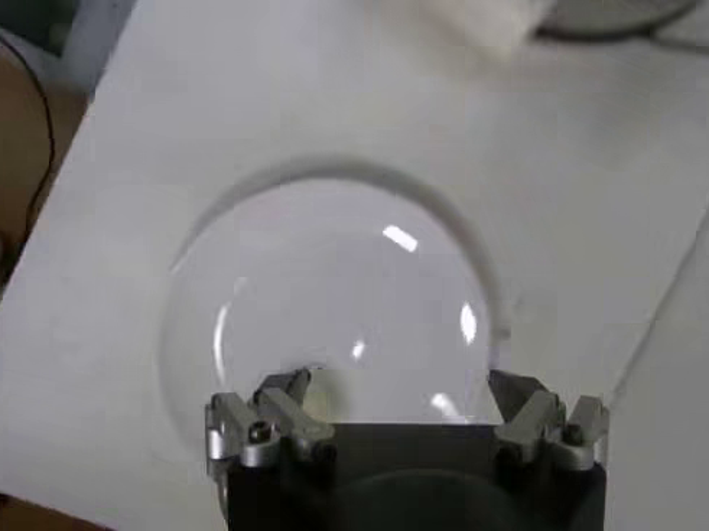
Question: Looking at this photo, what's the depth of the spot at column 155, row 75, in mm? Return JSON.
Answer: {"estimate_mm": 427}

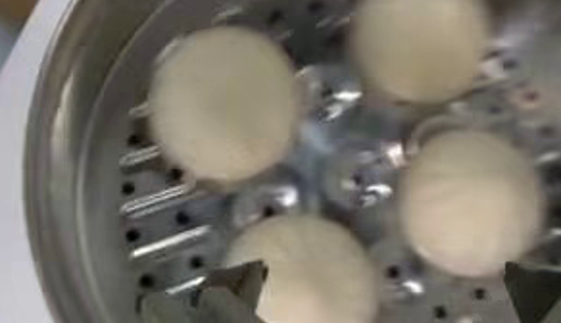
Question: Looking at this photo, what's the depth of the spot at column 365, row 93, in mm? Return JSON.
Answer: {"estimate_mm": 348}

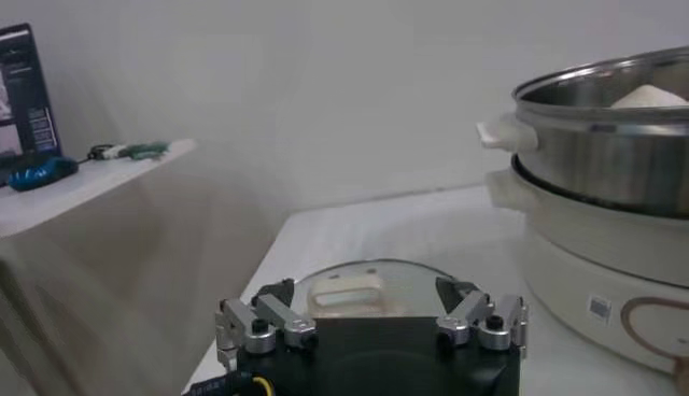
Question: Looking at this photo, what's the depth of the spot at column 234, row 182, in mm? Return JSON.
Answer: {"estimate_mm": 758}

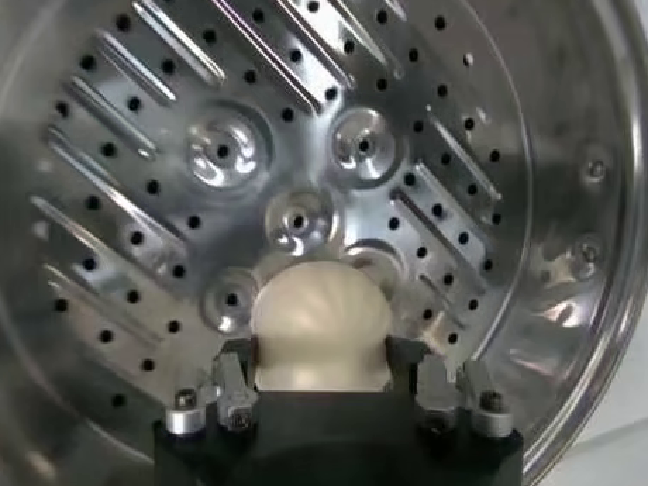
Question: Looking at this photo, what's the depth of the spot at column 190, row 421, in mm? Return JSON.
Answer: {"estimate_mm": 139}

